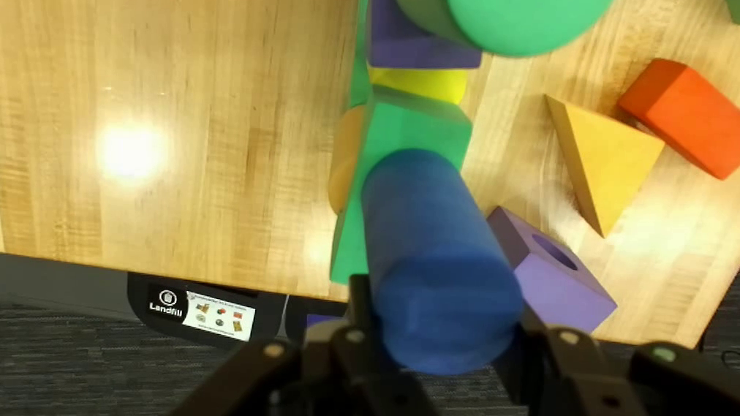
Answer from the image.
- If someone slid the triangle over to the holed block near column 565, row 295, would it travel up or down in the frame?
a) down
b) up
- a
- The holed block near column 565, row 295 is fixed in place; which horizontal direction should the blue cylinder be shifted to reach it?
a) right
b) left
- a
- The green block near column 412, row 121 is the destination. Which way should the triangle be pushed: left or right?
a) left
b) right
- a
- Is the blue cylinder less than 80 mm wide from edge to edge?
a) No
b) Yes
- b
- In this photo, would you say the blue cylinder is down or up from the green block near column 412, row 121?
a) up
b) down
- b
